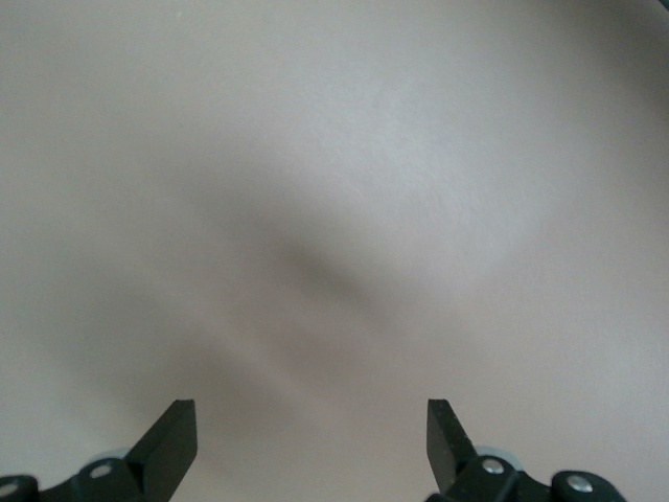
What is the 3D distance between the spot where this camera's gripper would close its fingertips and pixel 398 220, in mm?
249

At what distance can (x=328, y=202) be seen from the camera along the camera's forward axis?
385 millimetres

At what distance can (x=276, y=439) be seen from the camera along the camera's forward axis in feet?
1.417

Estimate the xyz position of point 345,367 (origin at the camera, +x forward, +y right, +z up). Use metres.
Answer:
(0.413, 0.008, -0.114)

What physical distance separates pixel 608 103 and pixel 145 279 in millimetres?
465

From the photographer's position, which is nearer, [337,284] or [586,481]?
[586,481]

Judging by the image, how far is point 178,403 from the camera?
0.147 m

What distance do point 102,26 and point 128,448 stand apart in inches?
16.75

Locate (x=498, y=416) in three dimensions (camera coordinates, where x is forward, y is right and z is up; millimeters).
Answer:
(415, 166, -166)

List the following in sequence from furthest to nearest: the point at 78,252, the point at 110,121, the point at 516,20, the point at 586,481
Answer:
the point at 78,252 → the point at 110,121 → the point at 516,20 → the point at 586,481

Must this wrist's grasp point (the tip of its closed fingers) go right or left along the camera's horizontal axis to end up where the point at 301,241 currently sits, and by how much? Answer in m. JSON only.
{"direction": "left", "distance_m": 0.025}

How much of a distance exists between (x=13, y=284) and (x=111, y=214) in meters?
0.134

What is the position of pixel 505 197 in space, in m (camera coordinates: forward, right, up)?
(0.376, 0.156, 0.054)

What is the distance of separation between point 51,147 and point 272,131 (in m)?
0.216

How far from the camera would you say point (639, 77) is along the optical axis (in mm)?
351

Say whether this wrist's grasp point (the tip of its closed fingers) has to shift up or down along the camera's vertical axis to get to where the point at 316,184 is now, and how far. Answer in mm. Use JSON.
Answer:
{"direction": "up", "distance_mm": 129}

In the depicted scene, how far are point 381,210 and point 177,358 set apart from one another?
0.259m

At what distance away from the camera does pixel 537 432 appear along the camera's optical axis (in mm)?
417

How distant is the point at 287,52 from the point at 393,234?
0.627 feet

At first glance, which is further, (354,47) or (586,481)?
(354,47)

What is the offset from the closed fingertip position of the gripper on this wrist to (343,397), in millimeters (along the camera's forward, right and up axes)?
(255, 16, -85)

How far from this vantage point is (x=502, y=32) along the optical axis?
0.350m

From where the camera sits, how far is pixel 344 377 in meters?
0.415

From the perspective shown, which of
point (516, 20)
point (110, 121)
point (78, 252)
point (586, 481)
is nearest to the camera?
point (586, 481)

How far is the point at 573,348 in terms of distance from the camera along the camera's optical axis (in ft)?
1.308

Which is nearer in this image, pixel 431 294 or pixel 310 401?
pixel 431 294

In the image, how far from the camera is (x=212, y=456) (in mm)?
439
